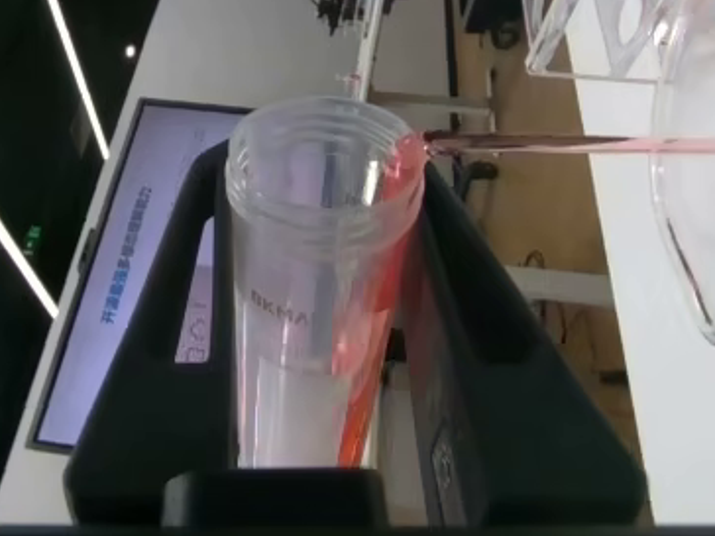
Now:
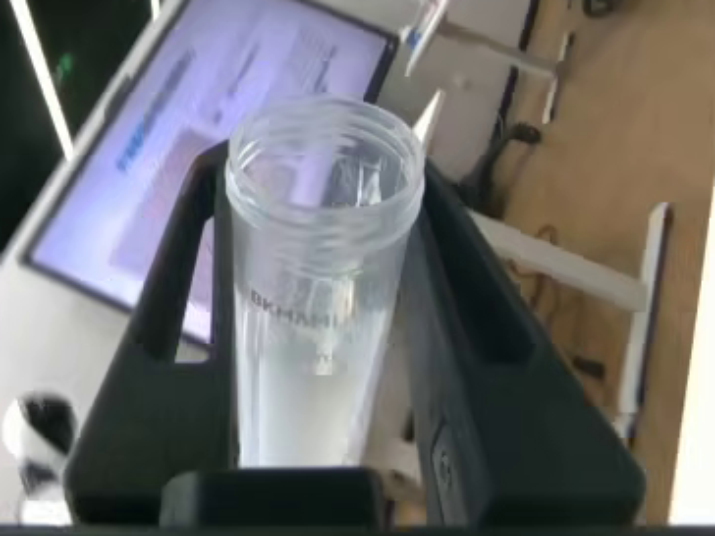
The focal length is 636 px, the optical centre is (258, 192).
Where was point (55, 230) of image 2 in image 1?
[57, 401]
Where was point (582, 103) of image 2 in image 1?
[522, 128]
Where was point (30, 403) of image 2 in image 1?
out of view
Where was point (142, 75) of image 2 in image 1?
[106, 224]
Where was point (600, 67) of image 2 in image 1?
[526, 91]
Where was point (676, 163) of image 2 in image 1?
hidden
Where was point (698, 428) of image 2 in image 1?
[646, 413]
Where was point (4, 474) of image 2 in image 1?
out of view
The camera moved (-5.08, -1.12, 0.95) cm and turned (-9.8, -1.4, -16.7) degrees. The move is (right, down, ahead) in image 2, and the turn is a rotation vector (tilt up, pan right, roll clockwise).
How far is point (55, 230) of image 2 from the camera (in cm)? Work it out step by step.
In image 1: (57, 401)
Lens distortion: small
With the camera's turn undone = (57, 401) rotated by (9.8, 1.4, 16.7) degrees = (46, 225)
Disparity in x = 46 - 55 = -9 px, too small to triangulate
Estimated depth ≈ 295.1 cm
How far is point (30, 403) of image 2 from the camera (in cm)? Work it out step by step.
In image 1: out of view, so can't triangulate
Estimated depth ≈ 188.1 cm
